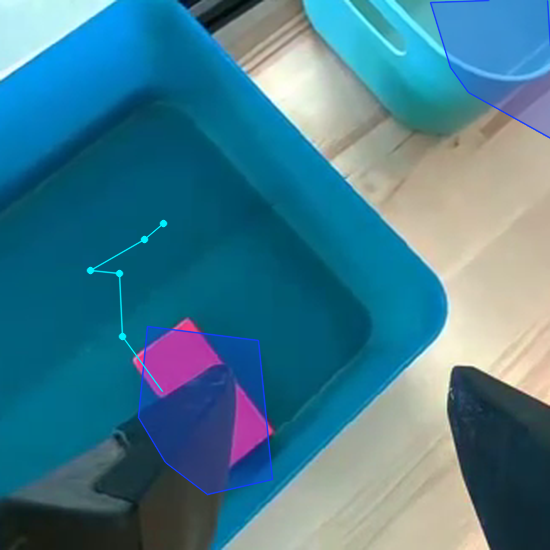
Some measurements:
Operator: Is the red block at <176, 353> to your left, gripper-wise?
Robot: yep
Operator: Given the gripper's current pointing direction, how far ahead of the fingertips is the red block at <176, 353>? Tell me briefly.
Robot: Something like 11.3 cm.
